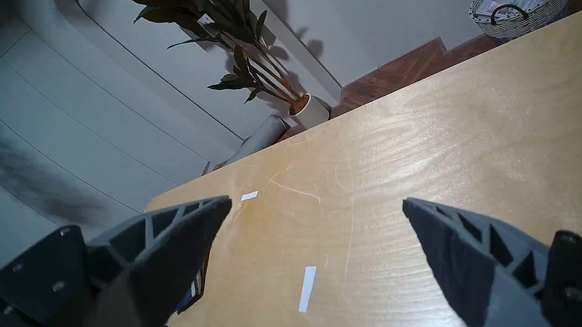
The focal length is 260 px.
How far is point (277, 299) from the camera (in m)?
0.27
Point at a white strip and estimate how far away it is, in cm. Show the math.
Pixel: (309, 275)
Edge pixels: (303, 312), (311, 266)
Size in pixels = √((311 - 303)² + (312 - 266)²) = 47 px
Physical size ≈ 4.4 cm
Depth = focal length × physical size / size in pixels = 260 × 4.4 / 47 = 24.3 cm
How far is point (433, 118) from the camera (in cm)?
27.8
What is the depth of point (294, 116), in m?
1.79
